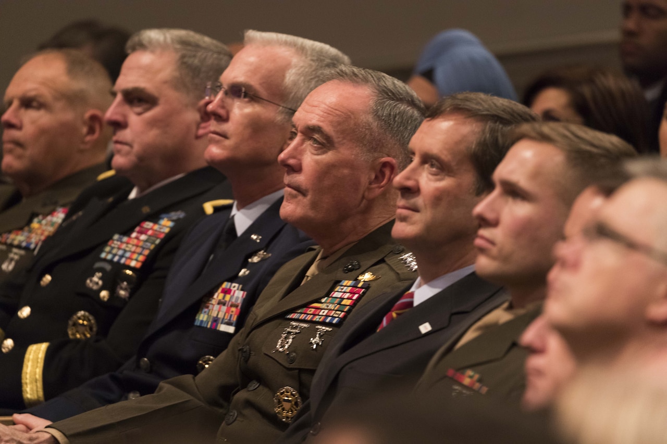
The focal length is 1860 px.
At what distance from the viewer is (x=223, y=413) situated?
4.96m

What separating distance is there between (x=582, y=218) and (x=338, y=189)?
6.89ft

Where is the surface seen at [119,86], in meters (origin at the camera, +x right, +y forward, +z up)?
(-0.82, 7.11, 0.52)

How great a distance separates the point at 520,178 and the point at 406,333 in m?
0.68

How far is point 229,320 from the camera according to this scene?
5.32 m

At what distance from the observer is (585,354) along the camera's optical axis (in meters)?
2.59

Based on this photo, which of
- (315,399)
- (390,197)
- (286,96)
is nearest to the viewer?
(315,399)

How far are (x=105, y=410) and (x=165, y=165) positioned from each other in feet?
7.68

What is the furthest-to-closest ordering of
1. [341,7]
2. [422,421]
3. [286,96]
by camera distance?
[341,7] → [286,96] → [422,421]

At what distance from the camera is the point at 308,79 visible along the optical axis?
609cm

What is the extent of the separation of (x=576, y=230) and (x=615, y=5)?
7.58 metres

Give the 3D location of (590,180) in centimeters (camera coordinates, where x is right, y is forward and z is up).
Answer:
(44, 318, 7)

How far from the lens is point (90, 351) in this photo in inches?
228

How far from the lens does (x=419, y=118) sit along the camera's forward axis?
16.9 feet

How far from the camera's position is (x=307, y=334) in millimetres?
4527

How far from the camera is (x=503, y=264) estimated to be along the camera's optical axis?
10.7ft

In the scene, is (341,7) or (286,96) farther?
(341,7)

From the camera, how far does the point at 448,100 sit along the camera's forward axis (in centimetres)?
411

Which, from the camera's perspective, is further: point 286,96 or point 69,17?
point 69,17

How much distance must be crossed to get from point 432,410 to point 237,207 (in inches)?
171

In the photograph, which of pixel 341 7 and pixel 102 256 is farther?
pixel 341 7

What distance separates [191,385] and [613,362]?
261cm

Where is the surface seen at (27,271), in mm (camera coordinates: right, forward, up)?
(-1158, 7043, -189)
